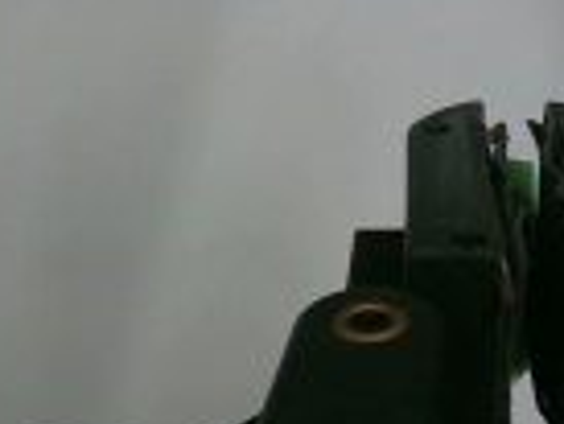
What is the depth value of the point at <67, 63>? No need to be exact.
279 millimeters
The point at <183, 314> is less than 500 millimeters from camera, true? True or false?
true
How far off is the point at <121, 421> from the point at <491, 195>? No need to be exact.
169 millimeters
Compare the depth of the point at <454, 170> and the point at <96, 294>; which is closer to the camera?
the point at <454, 170>
